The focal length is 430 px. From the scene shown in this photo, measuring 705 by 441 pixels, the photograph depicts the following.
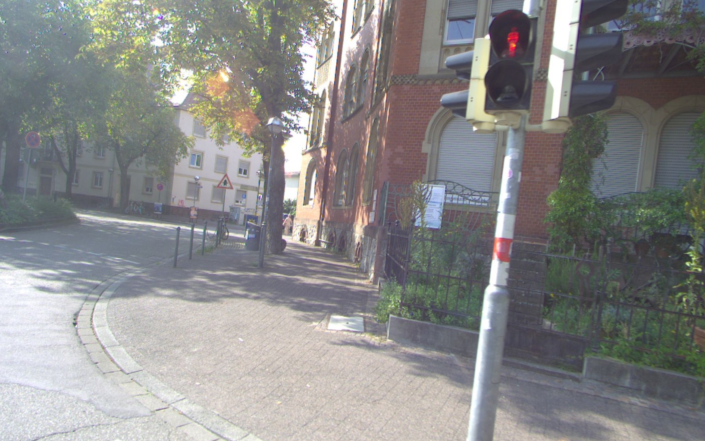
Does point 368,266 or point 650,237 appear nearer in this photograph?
point 650,237

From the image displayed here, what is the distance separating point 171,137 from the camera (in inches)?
1375

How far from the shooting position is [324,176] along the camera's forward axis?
22403 millimetres

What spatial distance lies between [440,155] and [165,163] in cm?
3202

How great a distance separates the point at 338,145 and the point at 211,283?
13940 millimetres

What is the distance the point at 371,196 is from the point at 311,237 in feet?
29.8

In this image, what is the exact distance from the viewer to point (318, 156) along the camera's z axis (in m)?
23.5

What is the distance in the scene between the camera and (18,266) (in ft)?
25.3

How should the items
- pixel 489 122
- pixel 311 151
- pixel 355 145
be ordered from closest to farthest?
pixel 489 122
pixel 355 145
pixel 311 151

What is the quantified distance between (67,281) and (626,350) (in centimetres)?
825

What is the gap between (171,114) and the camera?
3802cm

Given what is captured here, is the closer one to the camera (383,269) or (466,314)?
(466,314)

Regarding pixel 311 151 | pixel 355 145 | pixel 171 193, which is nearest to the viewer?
pixel 355 145

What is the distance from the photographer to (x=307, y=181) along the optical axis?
82.3ft

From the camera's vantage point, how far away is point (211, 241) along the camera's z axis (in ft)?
60.2

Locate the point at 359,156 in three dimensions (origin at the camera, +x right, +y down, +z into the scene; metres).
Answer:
(0.26, -2.50, 17.37)

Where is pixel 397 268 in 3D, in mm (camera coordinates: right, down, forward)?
(707, 732, 6770)

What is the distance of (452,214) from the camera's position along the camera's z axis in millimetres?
10988

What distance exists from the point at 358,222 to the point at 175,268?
6978 millimetres

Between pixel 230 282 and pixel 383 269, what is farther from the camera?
pixel 383 269

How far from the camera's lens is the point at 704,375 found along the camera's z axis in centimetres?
434

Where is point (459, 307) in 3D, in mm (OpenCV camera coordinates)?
(1314, 1040, 5315)

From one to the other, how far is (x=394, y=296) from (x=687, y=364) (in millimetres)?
3232
